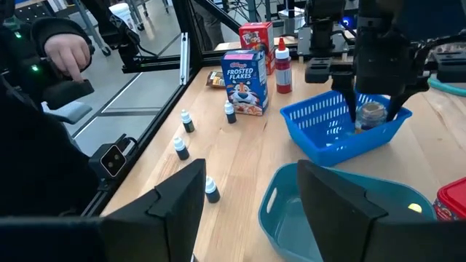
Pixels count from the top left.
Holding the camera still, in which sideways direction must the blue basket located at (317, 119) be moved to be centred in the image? left
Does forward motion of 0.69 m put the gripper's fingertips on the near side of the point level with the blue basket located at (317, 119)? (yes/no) no
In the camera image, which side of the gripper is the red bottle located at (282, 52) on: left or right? right
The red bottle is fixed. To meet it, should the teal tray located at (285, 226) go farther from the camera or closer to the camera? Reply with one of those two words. farther
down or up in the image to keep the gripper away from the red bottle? down
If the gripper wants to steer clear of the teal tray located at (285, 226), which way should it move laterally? left
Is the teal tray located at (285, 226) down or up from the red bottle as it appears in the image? down
